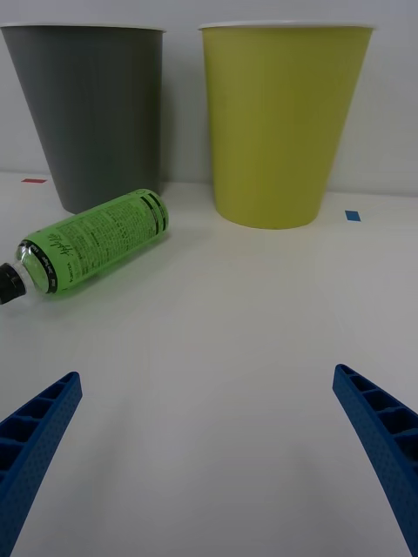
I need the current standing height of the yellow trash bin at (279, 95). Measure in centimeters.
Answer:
22.5 cm
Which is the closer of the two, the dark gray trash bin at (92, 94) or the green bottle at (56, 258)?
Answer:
the green bottle
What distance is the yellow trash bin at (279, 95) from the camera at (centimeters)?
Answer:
36.8 cm
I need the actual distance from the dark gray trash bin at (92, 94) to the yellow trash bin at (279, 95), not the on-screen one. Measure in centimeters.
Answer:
21.7 cm
